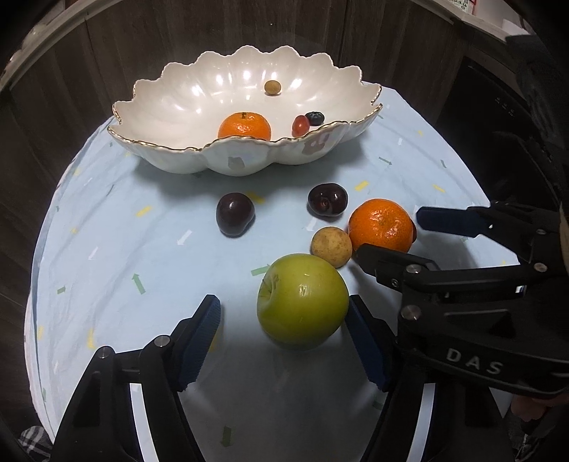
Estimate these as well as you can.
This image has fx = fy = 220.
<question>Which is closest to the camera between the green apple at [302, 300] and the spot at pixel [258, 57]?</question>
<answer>The green apple at [302, 300] is in front.</answer>
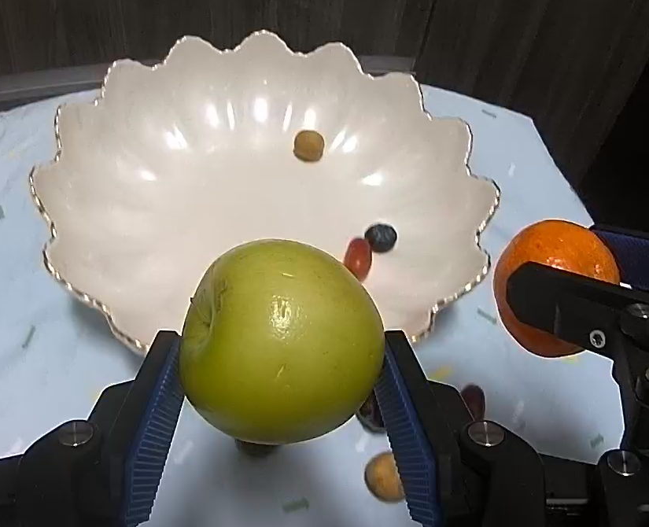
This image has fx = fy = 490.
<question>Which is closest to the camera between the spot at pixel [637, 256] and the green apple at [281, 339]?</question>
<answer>The green apple at [281, 339] is in front.</answer>
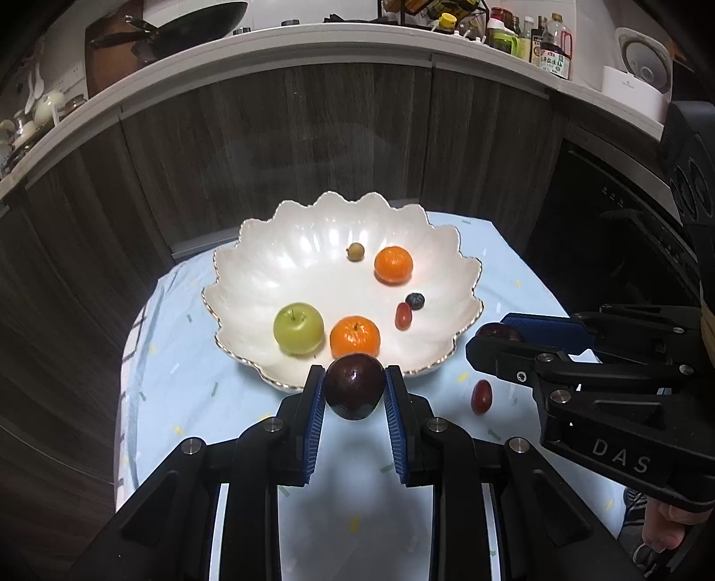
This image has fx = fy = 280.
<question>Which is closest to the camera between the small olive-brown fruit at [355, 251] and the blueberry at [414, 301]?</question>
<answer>The blueberry is in front.</answer>
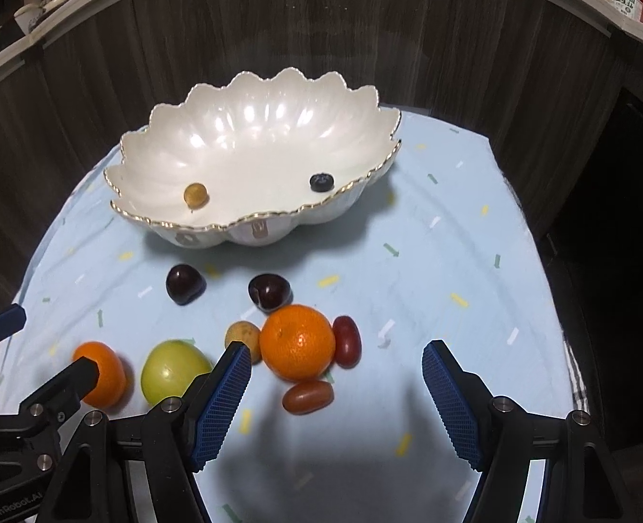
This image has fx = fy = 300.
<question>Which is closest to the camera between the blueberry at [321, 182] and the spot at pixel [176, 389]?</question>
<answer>The spot at pixel [176, 389] is in front.</answer>
